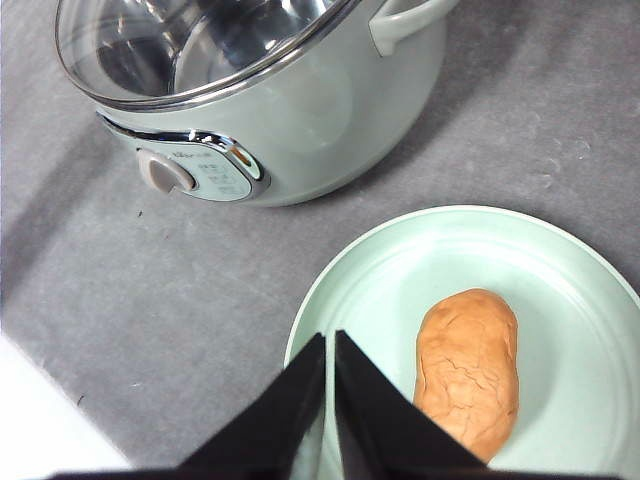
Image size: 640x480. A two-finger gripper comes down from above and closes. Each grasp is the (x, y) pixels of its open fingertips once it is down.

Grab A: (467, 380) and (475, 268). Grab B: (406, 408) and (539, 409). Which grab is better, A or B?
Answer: B

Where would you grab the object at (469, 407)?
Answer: [[402, 365], [541, 377]]

